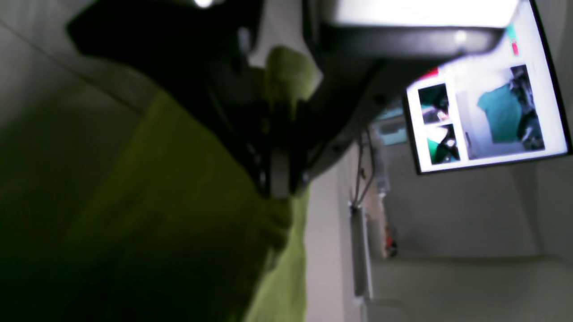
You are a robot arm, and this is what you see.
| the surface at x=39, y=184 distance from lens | 10.1cm. |
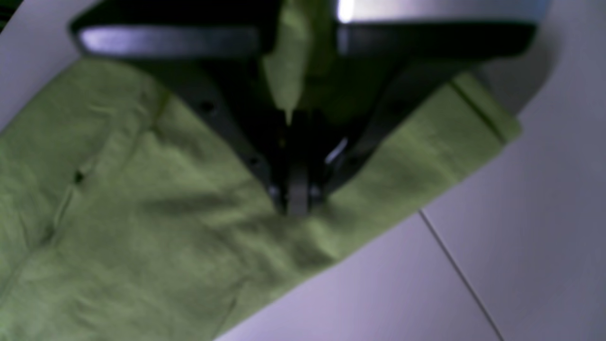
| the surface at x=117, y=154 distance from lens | 12.5cm. |
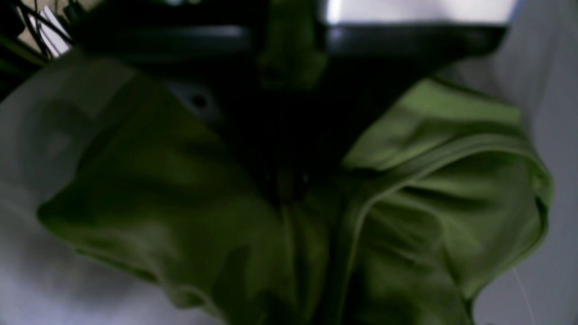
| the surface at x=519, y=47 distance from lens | 19.5cm. |
